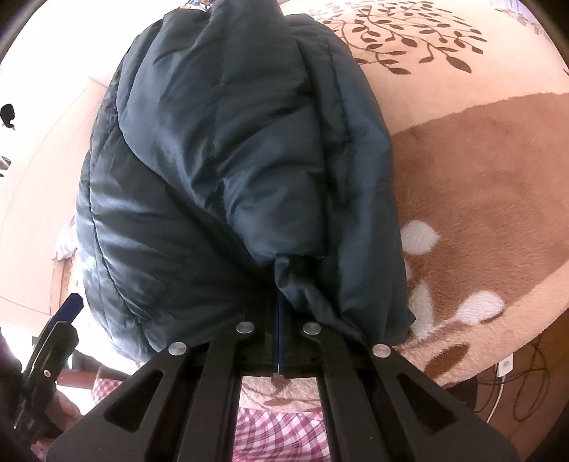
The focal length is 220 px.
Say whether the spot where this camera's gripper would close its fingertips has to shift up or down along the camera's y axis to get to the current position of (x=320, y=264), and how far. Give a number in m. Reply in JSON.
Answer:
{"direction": "up", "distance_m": 0.024}

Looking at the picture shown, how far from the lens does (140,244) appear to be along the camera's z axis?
0.374ft

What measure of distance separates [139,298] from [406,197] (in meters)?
0.178

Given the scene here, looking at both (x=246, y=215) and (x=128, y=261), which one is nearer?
(x=246, y=215)

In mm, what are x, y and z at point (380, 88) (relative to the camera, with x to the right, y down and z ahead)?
(86, -126, 146)

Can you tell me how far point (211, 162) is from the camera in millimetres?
98

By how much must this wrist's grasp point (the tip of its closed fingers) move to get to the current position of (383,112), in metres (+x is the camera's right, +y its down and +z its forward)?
(0.077, -0.131, 0.009)

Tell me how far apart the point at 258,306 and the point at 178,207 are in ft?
0.241

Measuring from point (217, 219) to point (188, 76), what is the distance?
0.279 feet

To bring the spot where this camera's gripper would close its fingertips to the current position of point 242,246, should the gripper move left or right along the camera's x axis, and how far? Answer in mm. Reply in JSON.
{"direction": "left", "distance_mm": 21}

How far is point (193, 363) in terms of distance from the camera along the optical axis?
6.1cm

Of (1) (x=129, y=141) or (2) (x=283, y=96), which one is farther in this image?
(1) (x=129, y=141)

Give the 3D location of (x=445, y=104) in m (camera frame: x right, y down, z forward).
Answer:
(0.127, -0.101, 0.114)

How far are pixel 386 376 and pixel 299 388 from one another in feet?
0.291

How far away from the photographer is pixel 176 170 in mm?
108

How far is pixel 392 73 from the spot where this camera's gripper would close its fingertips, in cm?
21.4

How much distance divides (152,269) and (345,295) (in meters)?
0.106

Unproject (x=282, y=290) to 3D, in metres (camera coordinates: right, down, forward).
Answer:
(0.000, 0.023, 0.087)

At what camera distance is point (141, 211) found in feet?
0.380

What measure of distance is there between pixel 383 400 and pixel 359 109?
118 mm

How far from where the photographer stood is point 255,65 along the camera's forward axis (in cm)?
9.0

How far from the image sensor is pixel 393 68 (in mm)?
147

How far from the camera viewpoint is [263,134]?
92 mm

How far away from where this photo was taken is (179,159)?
103 millimetres

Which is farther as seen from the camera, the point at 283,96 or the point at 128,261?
the point at 128,261
